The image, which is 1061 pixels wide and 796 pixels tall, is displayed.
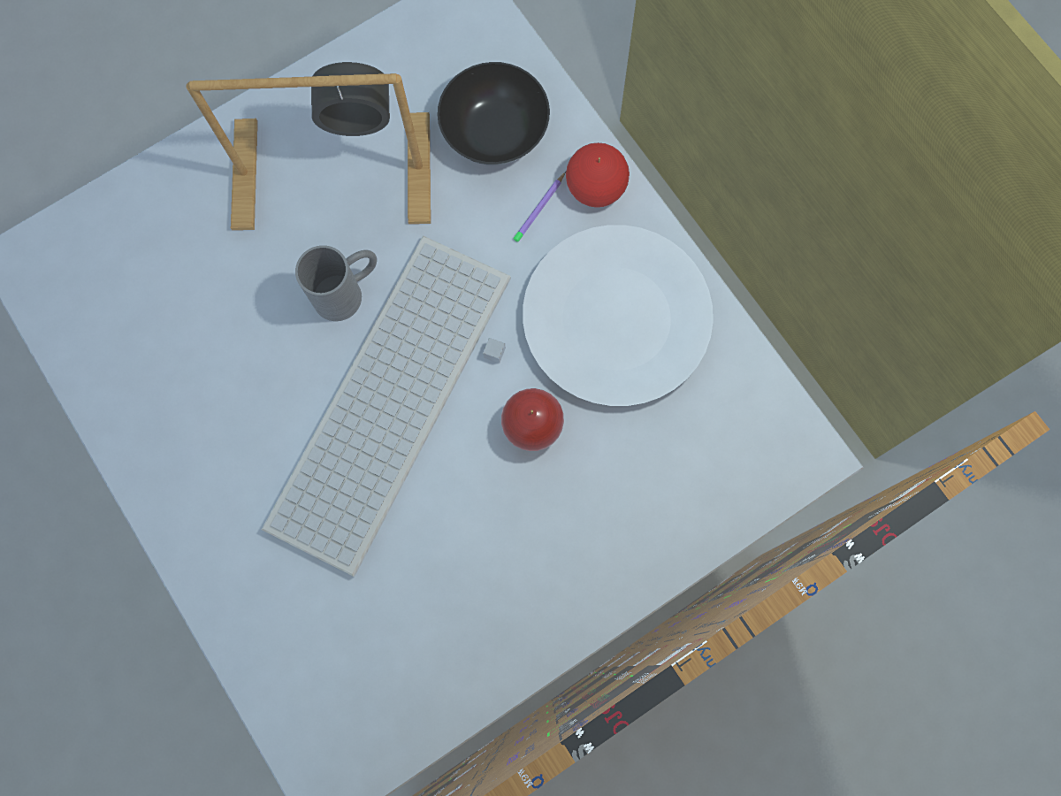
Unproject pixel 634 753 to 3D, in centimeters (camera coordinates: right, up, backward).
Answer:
(20.0, -68.2, -210.0)

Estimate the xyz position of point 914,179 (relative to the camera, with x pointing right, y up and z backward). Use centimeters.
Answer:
(53.2, 30.3, -151.2)

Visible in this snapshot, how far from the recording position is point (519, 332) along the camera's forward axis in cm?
142.6

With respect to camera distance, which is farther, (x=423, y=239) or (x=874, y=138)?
(x=874, y=138)

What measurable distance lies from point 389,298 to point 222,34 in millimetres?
1370

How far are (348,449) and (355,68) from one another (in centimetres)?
46.4

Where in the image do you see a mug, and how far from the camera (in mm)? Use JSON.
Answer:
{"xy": [327, 275], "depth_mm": 1436}

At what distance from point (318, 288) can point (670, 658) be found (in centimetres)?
71.3

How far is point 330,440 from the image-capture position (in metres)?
1.377

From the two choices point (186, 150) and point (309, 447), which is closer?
point (309, 447)

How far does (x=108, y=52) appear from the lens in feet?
8.126

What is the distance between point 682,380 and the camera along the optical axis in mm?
1383

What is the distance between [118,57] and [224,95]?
0.872 feet

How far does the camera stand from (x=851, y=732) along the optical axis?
2.103m

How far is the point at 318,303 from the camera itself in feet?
4.487

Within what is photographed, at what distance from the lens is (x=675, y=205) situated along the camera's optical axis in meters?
2.370

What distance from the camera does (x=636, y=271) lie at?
56.69 inches

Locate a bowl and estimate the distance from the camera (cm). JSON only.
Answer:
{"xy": [493, 113], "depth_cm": 149.7}
